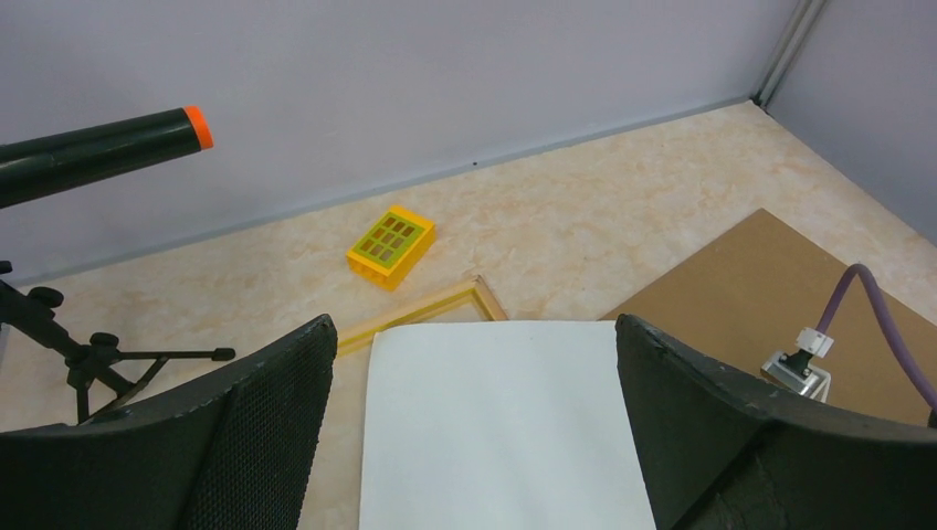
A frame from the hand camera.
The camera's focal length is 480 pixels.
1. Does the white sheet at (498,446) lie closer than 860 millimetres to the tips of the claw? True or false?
true
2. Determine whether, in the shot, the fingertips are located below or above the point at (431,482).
above
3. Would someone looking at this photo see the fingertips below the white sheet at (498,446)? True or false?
false
